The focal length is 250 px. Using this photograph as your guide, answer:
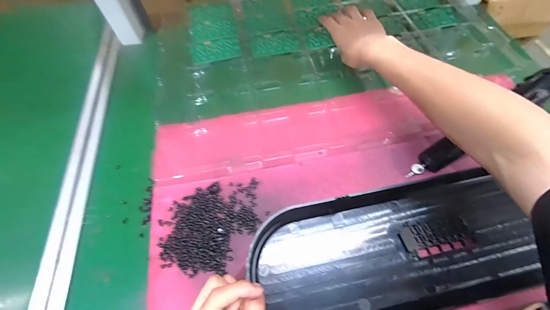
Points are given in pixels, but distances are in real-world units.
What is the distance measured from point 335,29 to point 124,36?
41.1 centimetres

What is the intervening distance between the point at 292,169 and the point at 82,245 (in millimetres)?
300

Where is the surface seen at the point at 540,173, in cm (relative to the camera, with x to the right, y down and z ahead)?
(22.5, 1.6, 21.4)

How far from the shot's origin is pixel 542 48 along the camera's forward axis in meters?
1.623

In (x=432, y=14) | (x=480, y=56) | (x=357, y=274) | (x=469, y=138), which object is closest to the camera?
(x=469, y=138)

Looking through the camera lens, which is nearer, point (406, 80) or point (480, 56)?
point (406, 80)

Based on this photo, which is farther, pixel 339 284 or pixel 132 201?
pixel 132 201

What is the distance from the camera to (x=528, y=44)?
1622mm

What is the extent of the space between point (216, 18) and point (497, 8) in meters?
1.625

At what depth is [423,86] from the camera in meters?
0.309

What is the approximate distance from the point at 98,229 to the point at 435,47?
64.1cm

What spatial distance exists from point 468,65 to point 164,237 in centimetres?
60.8

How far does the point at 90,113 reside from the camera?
441 mm

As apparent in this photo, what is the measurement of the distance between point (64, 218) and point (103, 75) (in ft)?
0.915

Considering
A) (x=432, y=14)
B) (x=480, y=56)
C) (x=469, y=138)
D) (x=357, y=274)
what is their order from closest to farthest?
(x=469, y=138)
(x=357, y=274)
(x=480, y=56)
(x=432, y=14)

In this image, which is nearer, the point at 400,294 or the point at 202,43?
the point at 400,294

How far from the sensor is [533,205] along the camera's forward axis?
214 mm

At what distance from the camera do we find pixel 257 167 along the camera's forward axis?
37.6cm

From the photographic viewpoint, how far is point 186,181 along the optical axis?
367 mm

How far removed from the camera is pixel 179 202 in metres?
0.351

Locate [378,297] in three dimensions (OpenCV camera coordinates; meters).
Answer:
(0.121, 0.166, 0.294)

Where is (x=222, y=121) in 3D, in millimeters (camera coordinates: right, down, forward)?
(-87, -55, 419)

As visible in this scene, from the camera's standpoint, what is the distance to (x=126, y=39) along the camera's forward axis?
0.509 m
